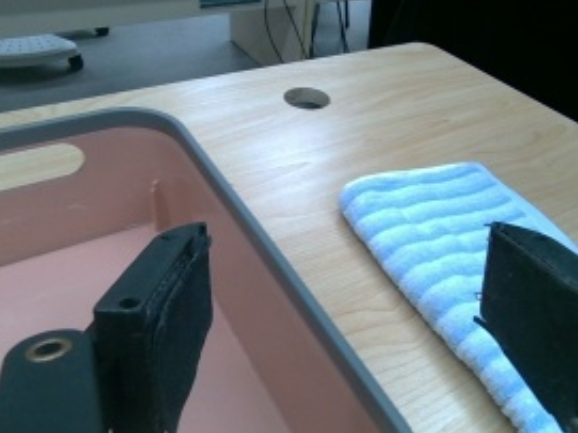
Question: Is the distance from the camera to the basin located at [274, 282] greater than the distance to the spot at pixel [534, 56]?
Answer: no

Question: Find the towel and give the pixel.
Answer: [427, 222]

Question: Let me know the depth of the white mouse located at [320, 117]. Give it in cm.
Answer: no white mouse visible

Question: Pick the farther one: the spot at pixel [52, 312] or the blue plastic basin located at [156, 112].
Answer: can't see any blue plastic basin

